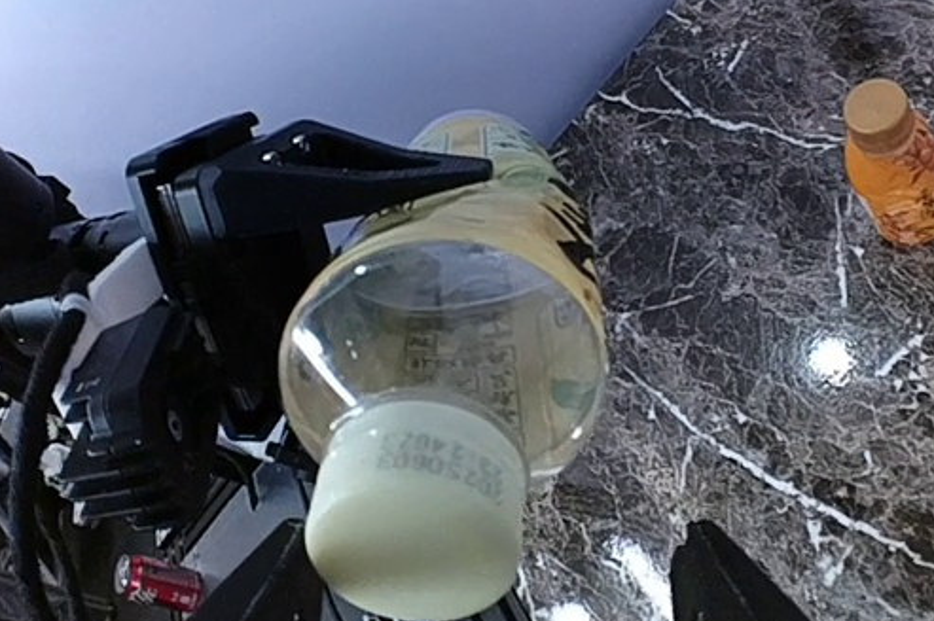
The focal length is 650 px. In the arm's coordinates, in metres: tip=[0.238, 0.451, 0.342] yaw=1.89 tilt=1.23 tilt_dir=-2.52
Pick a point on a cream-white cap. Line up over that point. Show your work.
Cream-white cap: pixel (415, 531)
Where the gripper would land: (499, 555)
Gap right in the picture: about 0.005 m (as if seen from straight overhead; perspective puts the point's pixel left of the landing spot)
Gap up in the picture: about 0.000 m
Picture right, in the arm's axes = (cos(yaw), sin(yaw)) = (cos(1.89), sin(1.89)) = (-0.314, 0.949)
Picture up, in the arm's axes = (-sin(yaw), cos(yaw)) = (-0.949, -0.314)
Move = gap right * picture right + gap up * picture up = 0.005 * (-0.314, 0.949) + 0.000 * (-0.949, -0.314) = (-0.002, 0.005) m
Target = tip + move = (0.238, 0.451) + (-0.002, 0.005) = (0.236, 0.456) m
Length of the move = sqrt((-0.002)^2 + 0.005^2) = 0.005 m
Already lined up (within 0.02 m)? 0.005 < 0.02, so yes
